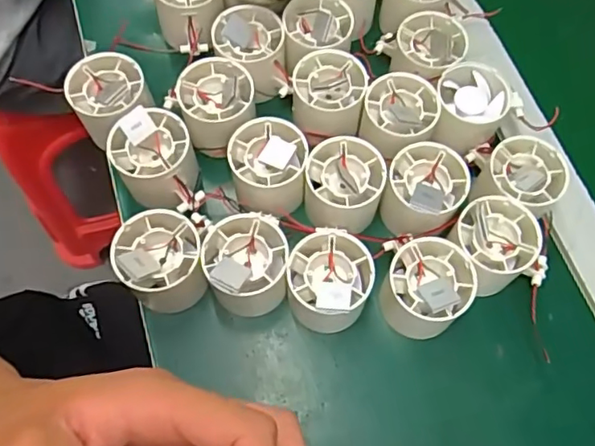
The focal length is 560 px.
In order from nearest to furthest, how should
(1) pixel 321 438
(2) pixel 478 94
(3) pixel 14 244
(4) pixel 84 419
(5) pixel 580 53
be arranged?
1. (4) pixel 84 419
2. (1) pixel 321 438
3. (2) pixel 478 94
4. (5) pixel 580 53
5. (3) pixel 14 244

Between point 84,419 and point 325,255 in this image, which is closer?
point 84,419

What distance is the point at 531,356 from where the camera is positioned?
371 mm

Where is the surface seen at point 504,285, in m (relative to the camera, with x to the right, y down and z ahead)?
(0.146, 0.044, 0.391)

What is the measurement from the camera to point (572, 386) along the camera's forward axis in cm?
36.1

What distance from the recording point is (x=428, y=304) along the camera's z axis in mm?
339

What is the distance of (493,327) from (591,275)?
0.084 meters

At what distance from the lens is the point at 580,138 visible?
0.663 m

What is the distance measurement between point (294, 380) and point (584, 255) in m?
0.225

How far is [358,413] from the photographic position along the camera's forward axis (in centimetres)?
36.2

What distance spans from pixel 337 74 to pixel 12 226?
83.8cm

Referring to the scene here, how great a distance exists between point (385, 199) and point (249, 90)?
126 millimetres

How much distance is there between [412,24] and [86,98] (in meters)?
0.247

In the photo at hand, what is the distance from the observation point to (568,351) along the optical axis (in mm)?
371

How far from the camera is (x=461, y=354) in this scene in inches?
14.75

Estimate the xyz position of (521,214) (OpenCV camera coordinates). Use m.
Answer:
(0.148, -0.006, 0.366)

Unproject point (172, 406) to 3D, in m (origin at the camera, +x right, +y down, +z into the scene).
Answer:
(-0.048, 0.071, 0.219)

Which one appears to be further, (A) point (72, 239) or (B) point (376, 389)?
(A) point (72, 239)

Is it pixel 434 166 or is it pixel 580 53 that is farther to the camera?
pixel 580 53

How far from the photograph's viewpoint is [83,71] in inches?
16.10

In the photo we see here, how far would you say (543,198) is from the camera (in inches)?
14.62

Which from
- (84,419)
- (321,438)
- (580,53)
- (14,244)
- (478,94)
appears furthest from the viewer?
(14,244)

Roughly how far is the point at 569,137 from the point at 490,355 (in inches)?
15.92
